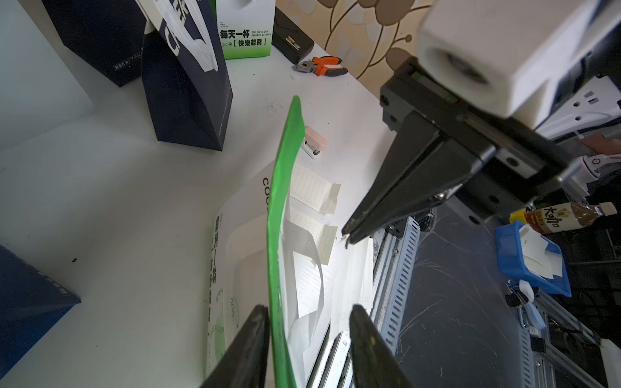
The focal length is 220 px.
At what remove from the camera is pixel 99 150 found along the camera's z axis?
30.6 cm

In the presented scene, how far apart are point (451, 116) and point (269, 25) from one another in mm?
451

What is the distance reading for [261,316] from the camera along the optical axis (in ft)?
0.275

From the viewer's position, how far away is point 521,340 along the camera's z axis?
508 millimetres

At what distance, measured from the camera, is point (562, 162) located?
0.361ft

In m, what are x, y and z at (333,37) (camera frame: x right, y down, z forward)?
(0.071, -0.435, 0.642)

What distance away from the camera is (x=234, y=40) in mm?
428

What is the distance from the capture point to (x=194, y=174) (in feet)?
1.136

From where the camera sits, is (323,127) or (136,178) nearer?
(136,178)

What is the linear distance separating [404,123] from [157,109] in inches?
12.20

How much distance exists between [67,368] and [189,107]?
1.020 feet

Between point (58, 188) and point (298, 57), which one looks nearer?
point (58, 188)

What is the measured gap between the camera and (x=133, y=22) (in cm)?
31.4

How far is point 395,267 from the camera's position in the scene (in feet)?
1.433

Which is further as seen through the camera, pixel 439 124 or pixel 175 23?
pixel 175 23

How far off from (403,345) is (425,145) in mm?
386

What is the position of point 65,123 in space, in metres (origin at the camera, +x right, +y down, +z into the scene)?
(-0.339, -0.092, 0.300)

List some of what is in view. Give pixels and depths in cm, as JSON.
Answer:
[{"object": "stapler", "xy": [314, 142], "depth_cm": 46.9}]
